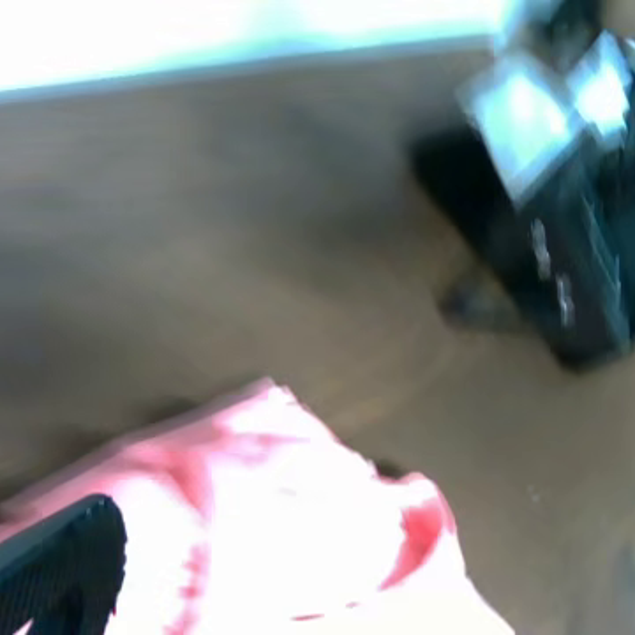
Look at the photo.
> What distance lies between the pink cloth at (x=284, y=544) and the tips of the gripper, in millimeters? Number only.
237
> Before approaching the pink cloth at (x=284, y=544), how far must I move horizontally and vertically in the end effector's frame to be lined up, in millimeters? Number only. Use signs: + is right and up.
-54, -173
